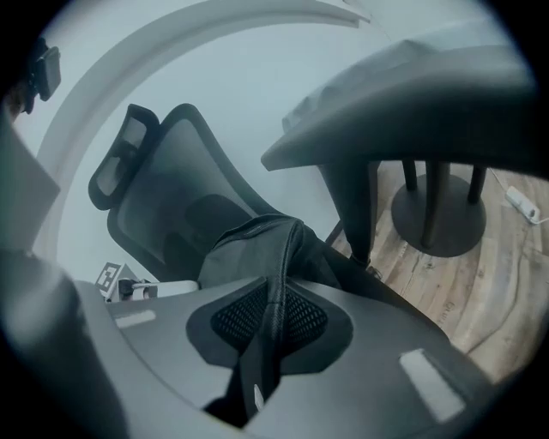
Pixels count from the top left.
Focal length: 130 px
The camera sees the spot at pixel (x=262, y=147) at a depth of 0.467 m.
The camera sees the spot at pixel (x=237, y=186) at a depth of 0.328 m.
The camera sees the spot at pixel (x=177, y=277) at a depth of 0.342 m.
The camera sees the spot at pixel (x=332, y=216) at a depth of 0.796 m.
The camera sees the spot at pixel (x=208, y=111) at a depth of 0.349 m.
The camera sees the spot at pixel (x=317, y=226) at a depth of 0.760 m.
